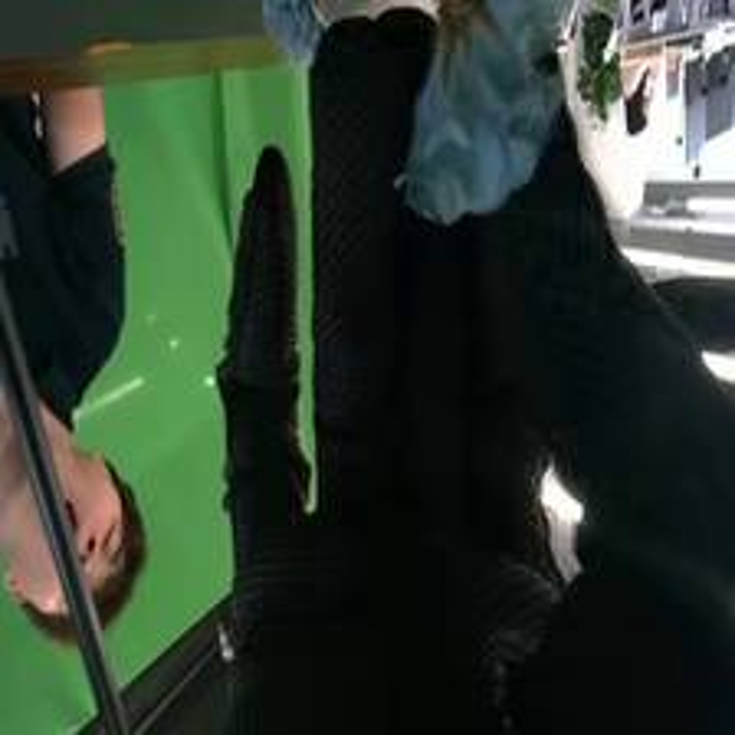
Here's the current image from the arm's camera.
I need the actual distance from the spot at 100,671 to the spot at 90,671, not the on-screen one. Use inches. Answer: roughly 0.4 inches
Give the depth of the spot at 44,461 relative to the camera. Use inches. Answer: roughly 14.1 inches
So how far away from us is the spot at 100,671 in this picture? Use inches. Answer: roughly 16.4 inches
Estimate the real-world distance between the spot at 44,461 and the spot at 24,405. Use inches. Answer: roughly 1.4 inches
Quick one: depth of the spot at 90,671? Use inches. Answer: roughly 16.1 inches
